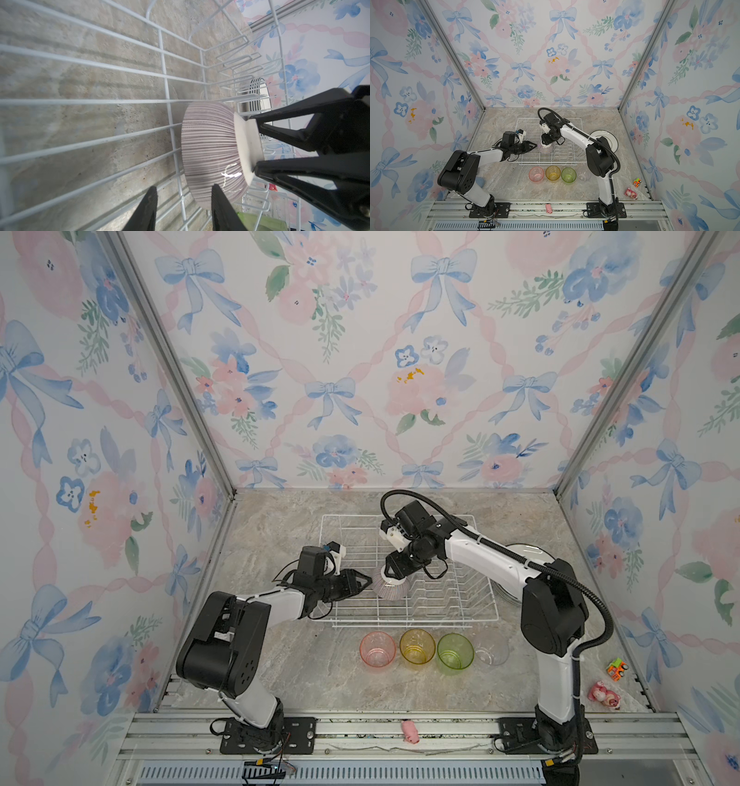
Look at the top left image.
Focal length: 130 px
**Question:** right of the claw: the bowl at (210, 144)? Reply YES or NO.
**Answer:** YES.

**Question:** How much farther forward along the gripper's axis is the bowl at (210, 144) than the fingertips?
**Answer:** 0.9 inches.

